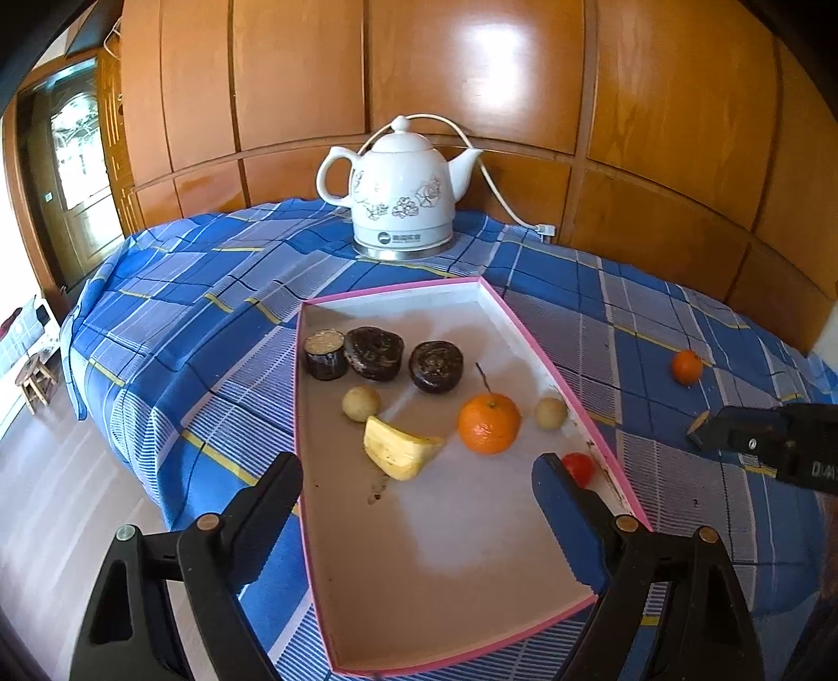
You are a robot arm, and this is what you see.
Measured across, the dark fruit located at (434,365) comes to 4.1 centimetres.
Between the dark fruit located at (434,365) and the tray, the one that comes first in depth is the tray.
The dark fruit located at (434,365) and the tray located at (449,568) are 14.2 centimetres apart.
